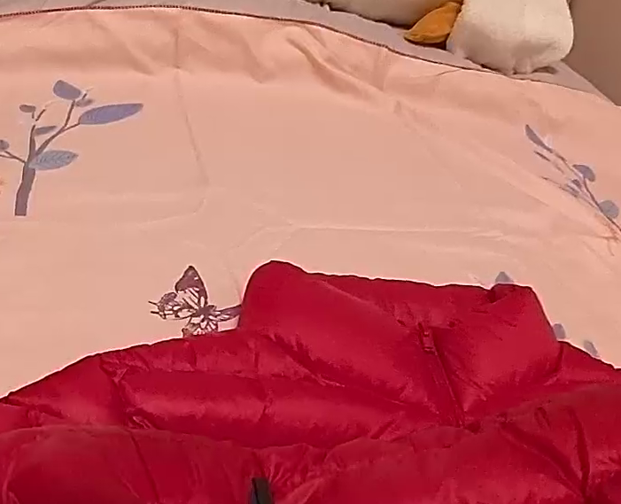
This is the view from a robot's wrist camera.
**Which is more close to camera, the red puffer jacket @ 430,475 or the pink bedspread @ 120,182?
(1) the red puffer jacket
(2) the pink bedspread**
(1)

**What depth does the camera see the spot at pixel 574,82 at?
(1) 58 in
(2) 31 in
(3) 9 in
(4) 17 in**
(2)

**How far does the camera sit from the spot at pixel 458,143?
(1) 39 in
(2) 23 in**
(2)

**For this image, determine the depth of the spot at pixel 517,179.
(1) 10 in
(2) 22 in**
(2)

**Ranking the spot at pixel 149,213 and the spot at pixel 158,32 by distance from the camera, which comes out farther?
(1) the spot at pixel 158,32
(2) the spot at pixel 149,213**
(1)

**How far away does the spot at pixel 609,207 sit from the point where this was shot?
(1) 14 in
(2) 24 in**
(2)

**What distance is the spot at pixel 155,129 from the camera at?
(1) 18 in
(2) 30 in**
(1)

